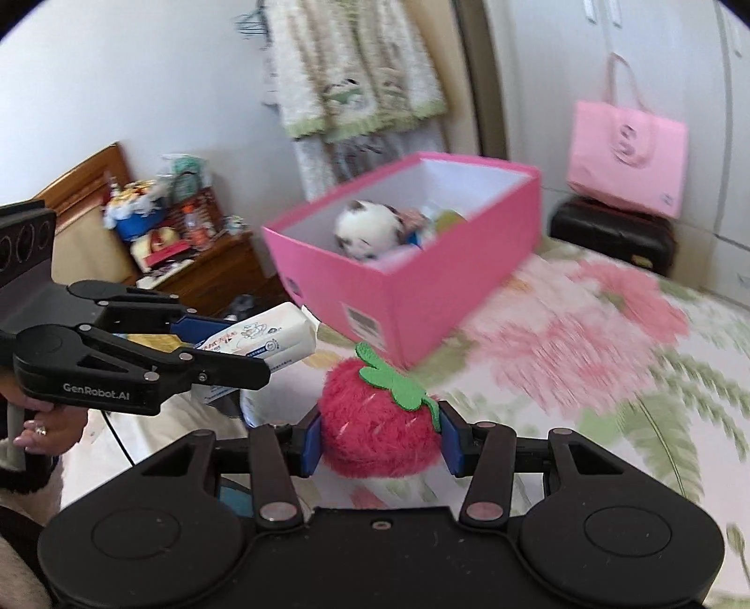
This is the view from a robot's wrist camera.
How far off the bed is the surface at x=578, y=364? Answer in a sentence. Relative to the bed, the height of the surface at x=578, y=364 is 0 centimetres.
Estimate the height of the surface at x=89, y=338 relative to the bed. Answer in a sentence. The surface at x=89, y=338 is 18 centimetres above the bed.
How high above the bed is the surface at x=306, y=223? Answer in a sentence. Relative to the bed, the height of the surface at x=306, y=223 is 9 centimetres.
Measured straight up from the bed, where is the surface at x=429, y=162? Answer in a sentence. Measured up from the bed, the surface at x=429, y=162 is at 10 centimetres.
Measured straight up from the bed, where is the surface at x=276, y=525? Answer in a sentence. Relative to the bed, the height of the surface at x=276, y=525 is 19 centimetres.
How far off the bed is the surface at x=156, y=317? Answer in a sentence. Relative to the bed, the height of the surface at x=156, y=317 is 15 centimetres.
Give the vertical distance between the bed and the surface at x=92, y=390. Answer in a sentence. Measured up from the bed, the surface at x=92, y=390 is at 17 centimetres.
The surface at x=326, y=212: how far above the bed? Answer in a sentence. Relative to the bed, the height of the surface at x=326, y=212 is 9 centimetres.
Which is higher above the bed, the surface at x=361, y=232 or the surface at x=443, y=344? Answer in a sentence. Of the surface at x=361, y=232 and the surface at x=443, y=344, the surface at x=361, y=232 is higher.
